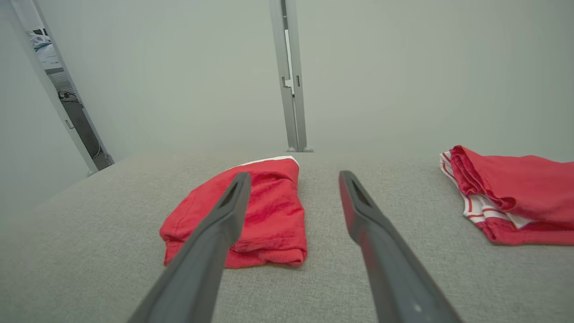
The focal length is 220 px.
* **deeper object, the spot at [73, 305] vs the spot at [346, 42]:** The spot at [346, 42].
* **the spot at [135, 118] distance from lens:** 39.8 inches.
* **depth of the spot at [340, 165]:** 16.7 inches.
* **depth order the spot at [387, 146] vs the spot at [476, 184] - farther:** The spot at [387, 146].
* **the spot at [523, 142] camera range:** 25.6 inches.
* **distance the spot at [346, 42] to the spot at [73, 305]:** 31.3 inches.
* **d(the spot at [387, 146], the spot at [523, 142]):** 15.6 inches.
